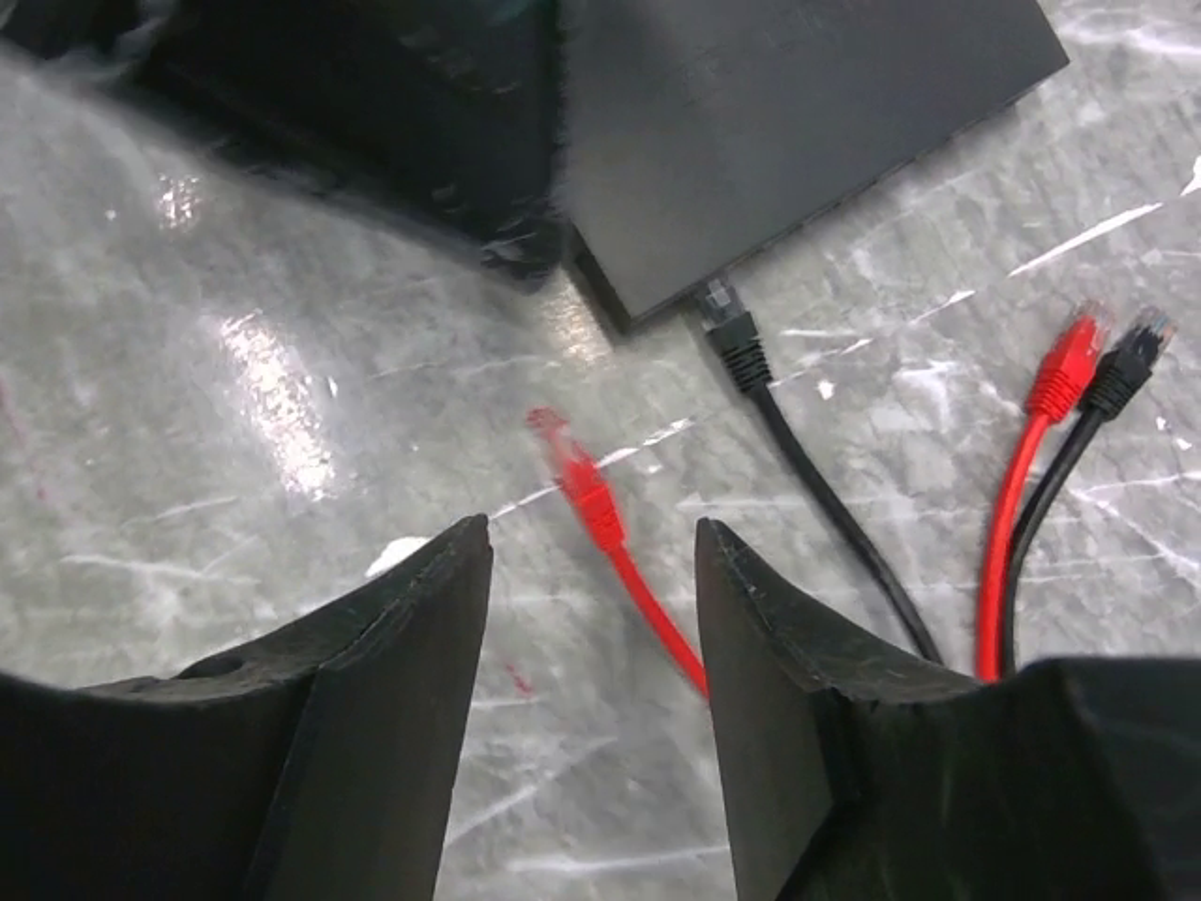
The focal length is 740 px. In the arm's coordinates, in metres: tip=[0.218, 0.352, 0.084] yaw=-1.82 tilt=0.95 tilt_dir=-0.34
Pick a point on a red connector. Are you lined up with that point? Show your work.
Red connector: at (577, 473)
Going straight down, the gripper lands at: (567, 524)
Error right in the image ≈ 0.003 m
Error up in the image ≈ 0.015 m
Image right, in the arm's axes = (cos(yaw), sin(yaw)) = (cos(-1.82), sin(-1.82)) = (-0.247, -0.969)
Image up, in the arm's axes = (-sin(yaw), cos(yaw)) = (0.969, -0.247)
Move = error right × image right + error up × image up = 0.003 × (-0.247, -0.969) + 0.015 × (0.969, -0.247) = (0.014, -0.007) m
New position = tip + move = (0.218, 0.352) + (0.014, -0.007) = (0.232, 0.345) m
Distance to move = √(0.014² + (-0.007)²) = 0.016 m
Lined up (within 0.02 m)? 0.016 < 0.02, so yes
